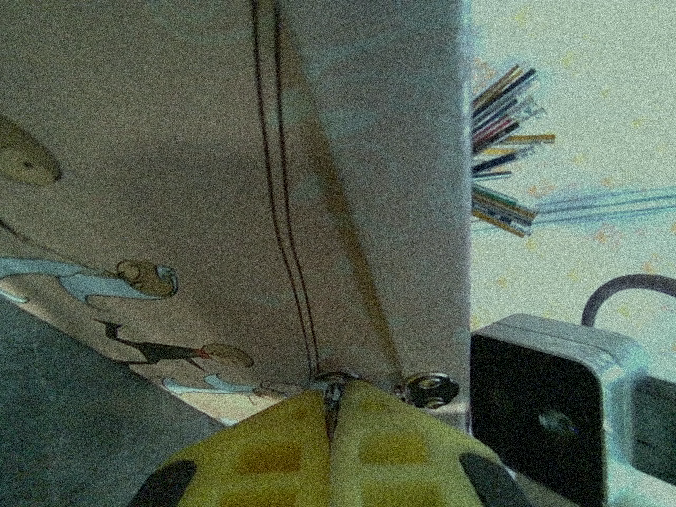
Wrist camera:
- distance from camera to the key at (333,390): 9.0 cm.
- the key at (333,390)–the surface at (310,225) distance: 4.3 cm.
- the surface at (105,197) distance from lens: 6.2 cm.
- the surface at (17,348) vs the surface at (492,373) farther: The surface at (492,373).
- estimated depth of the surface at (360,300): 7.7 cm.
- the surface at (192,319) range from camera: 8.7 cm.
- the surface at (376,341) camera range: 8.5 cm.
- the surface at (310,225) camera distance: 6.4 cm.
